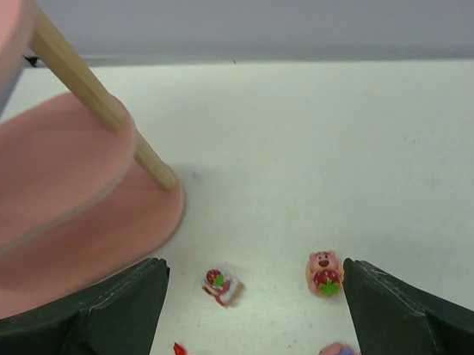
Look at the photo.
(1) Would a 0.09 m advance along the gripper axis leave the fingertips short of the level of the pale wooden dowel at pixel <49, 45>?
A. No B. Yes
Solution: B
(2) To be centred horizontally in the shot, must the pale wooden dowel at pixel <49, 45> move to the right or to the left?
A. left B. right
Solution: B
